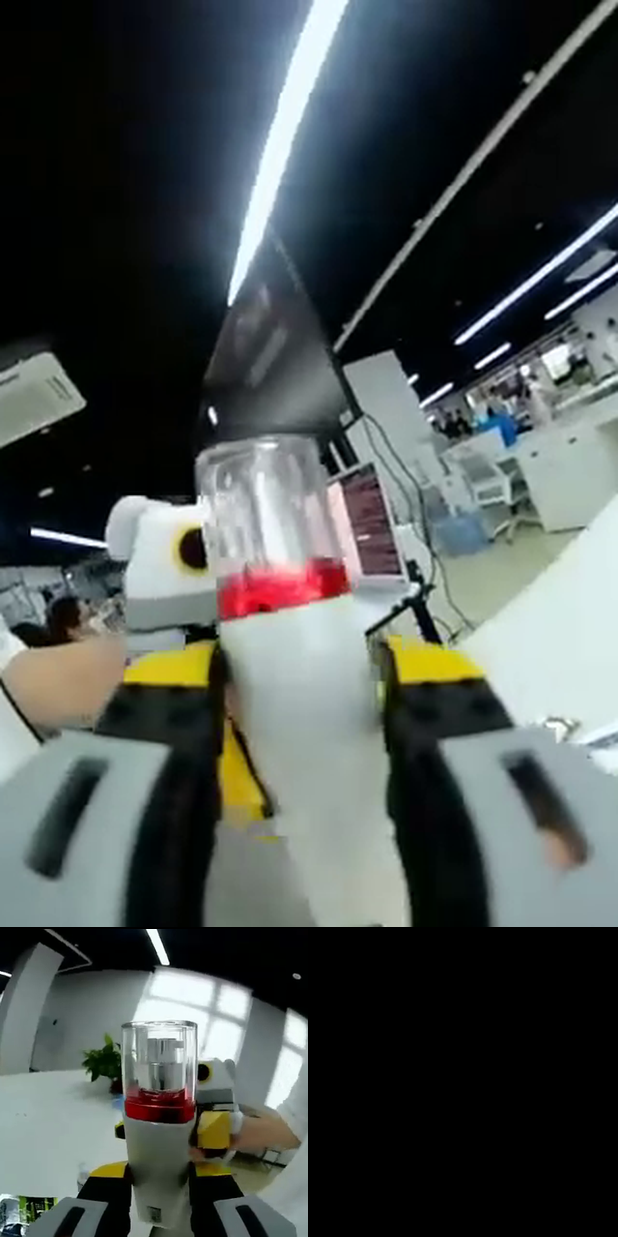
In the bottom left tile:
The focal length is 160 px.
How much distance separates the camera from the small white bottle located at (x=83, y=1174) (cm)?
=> Estimated at 24.2 centimetres.
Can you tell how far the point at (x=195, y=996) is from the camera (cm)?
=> Roughly 212.0 centimetres from the viewpoint.
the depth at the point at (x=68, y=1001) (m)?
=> Estimated at 2.531 metres.
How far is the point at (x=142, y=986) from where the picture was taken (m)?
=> The point at (x=142, y=986) sits about 2.266 metres away.
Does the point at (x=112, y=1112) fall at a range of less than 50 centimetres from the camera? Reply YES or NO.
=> NO.
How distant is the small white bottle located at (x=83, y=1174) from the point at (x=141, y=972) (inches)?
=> I get 112.1 inches.
